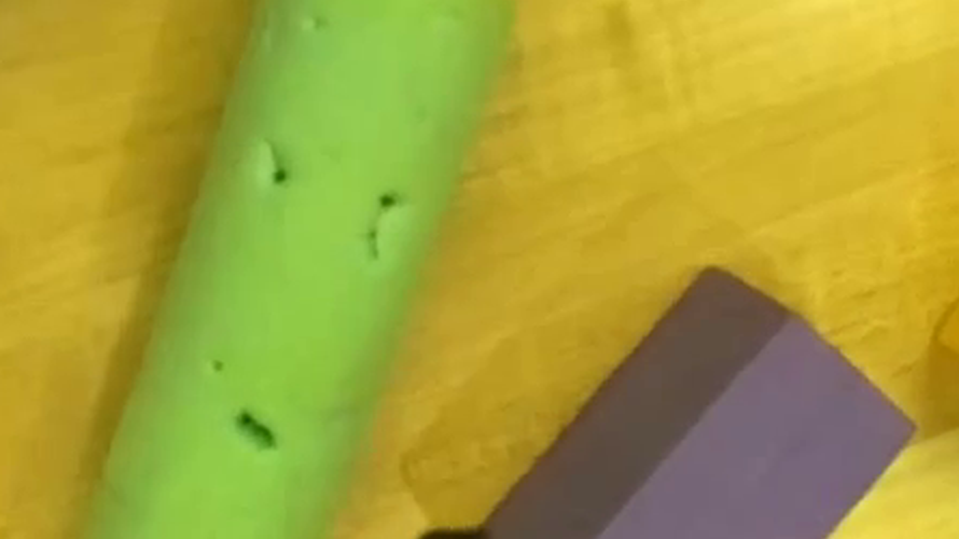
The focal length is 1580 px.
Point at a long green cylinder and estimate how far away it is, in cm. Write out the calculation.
Location: (376, 42)
Edge pixels: (151, 338), (373, 413)
Span in the image = sqrt((373 - 151)^2 + (413 - 338)^2) = 234 px
Physical span: about 3.5 cm
Distance = focal length * physical span / span in the image = 1580 * 3.5 / 234 = 23.6 cm
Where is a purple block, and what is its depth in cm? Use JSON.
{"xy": [731, 440], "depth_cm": 26.7}
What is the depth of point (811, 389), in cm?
26.9
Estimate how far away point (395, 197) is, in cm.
24.1
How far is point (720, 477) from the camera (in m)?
0.27
